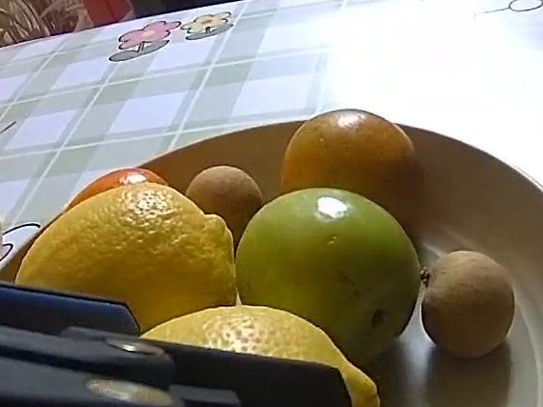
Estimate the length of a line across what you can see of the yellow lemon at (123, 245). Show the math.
Real size ≈ 5.1 cm
Opposite edges: (55, 220), (236, 288)
Apparent size = √((236 - 55)² + (288 - 220)²) = 193 px
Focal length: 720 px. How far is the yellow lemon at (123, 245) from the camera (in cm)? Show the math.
Distance = focal length · real size / apparent size = 720 · 5.1 / 193 = 19.0 cm
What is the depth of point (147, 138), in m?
0.324
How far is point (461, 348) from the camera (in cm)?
17.0
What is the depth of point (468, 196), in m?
0.204
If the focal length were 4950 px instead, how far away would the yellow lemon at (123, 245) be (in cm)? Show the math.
Distance = focal length · real size / apparent size = 4950 · 5.1 / 193 = 130.8 cm
